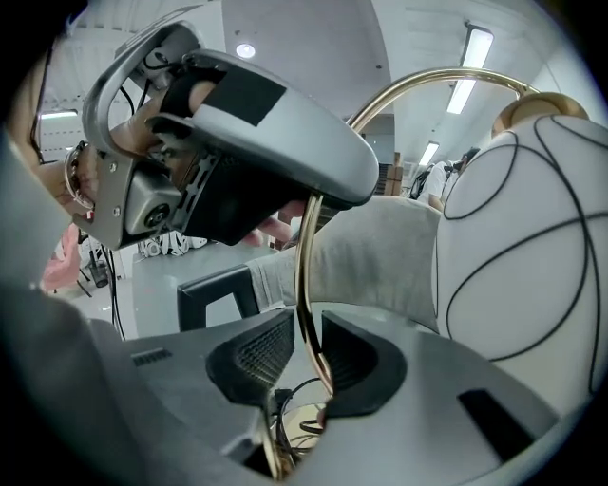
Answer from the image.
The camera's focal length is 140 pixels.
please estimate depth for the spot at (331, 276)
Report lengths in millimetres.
roughly 313 millimetres

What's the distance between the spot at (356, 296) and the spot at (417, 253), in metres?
roughly 0.167 metres

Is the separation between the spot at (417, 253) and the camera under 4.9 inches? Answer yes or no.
no

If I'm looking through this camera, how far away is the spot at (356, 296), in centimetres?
roughly 31.6 centimetres

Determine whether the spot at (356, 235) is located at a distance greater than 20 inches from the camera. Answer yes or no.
no

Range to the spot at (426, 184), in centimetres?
roughly 103.2 centimetres

